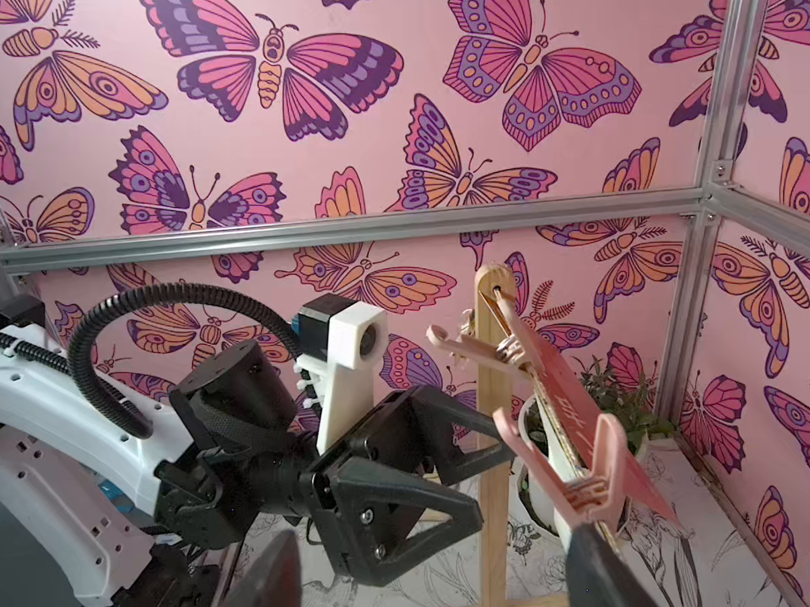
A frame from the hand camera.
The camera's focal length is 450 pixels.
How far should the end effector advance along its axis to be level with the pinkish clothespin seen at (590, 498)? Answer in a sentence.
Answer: The remaining forward travel before the fingers are even with the pinkish clothespin seen at (590, 498) is 55 millimetres.
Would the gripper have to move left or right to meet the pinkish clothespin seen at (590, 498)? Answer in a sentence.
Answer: With the gripper as reference, the pinkish clothespin seen at (590, 498) sits to the right.
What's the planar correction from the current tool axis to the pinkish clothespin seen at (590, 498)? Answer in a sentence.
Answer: Aligning the claw with the pinkish clothespin seen at (590, 498) in the gripper's frame takes 56 millimetres right and 48 millimetres down.
